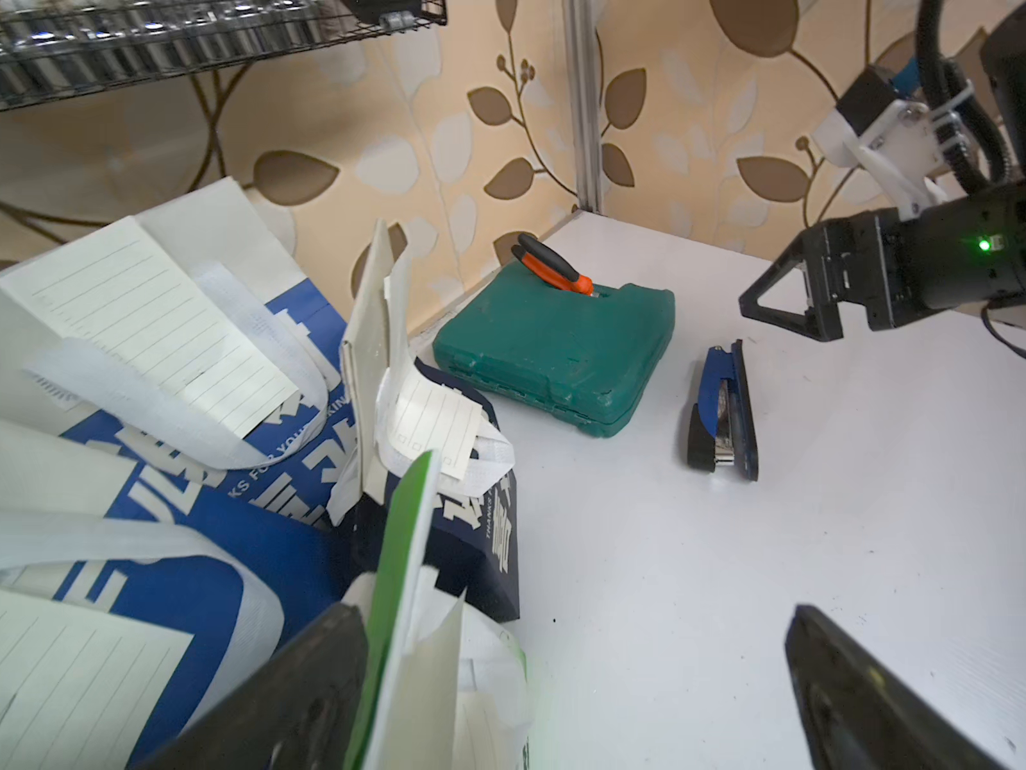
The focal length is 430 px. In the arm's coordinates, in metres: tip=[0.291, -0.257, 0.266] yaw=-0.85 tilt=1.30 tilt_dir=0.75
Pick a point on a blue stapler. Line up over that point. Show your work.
Blue stapler: pixel (719, 434)
Where the gripper would land: below the picture
Offset right in the picture ≈ 0.117 m
Offset up in the picture ≈ 0.239 m
Picture right, in the arm's axes = (cos(yaw), sin(yaw)) = (cos(-0.85), sin(-0.85)) = (0.660, -0.751)
Picture up, in the arm's axes = (-sin(yaw), cos(yaw)) = (0.751, 0.660)
Move = offset right * picture right + offset up * picture up = 0.117 * (0.660, -0.751) + 0.239 * (0.751, 0.660) = (0.257, 0.070) m
New position = tip + move = (0.291, -0.257) + (0.257, 0.070) = (0.548, -0.187) m
Length of the move = sqrt(0.257^2 + 0.070^2) = 0.266 m
Lined up already (within 0.02 m)? 0.266 >= 0.02, so no
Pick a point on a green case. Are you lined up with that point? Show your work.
Green case: pixel (565, 351)
Where the gripper would land: below the picture
Offset right in the picture ≈ -0.029 m
Offset up in the picture ≈ 0.322 m
Picture right, in the arm's axes = (cos(yaw), sin(yaw)) = (cos(-0.85), sin(-0.85)) = (0.660, -0.751)
Picture up, in the arm's axes = (-sin(yaw), cos(yaw)) = (0.751, 0.660)
Move = offset right * picture right + offset up * picture up = -0.029 * (0.660, -0.751) + 0.322 * (0.751, 0.660) = (0.223, 0.234) m
New position = tip + move = (0.291, -0.257) + (0.223, 0.234) = (0.514, -0.023) m
Length of the move = sqrt(0.223^2 + 0.234^2) = 0.323 m
Lined up (within 0.02 m)? 0.323 >= 0.02, so no
